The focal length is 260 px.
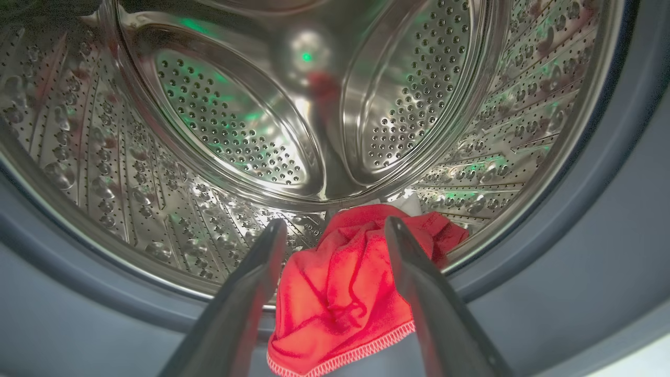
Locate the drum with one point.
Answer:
(235, 131)

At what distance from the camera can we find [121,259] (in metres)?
0.171

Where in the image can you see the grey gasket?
(602, 236)

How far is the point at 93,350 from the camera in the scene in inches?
5.10

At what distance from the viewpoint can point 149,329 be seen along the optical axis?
15.7cm
